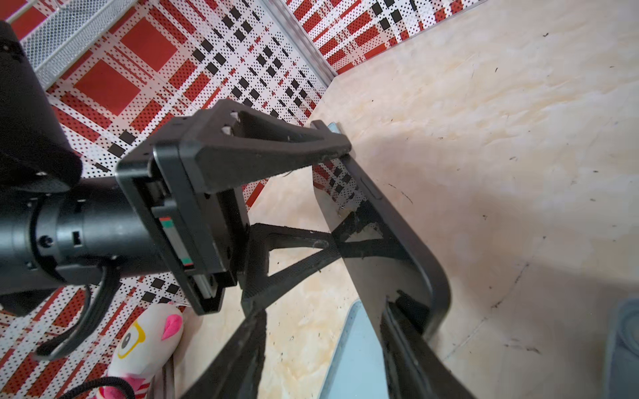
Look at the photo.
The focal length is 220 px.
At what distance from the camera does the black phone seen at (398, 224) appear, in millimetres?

85mm

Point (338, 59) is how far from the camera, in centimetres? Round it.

64cm

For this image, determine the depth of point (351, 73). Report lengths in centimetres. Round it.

56cm

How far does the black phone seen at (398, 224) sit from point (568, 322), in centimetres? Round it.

13cm

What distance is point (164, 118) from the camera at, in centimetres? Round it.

48cm

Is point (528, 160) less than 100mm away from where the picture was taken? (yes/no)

no

